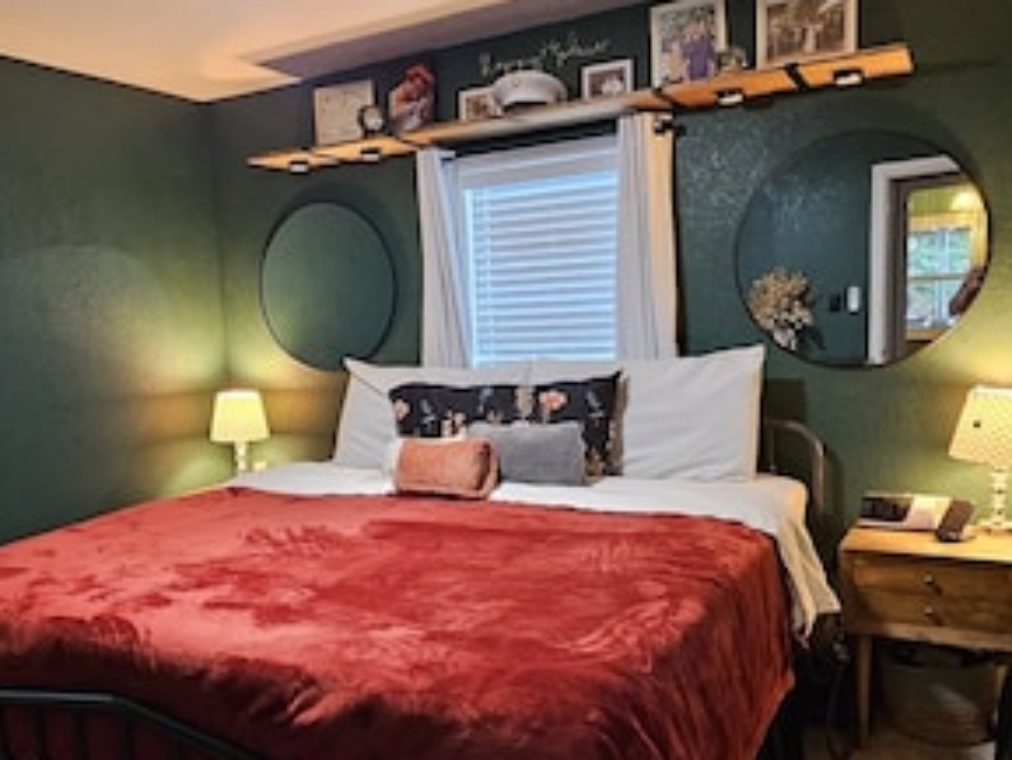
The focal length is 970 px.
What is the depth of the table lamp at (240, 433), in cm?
430.9
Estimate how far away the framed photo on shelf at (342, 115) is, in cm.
396.3
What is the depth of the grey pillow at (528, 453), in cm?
311.5
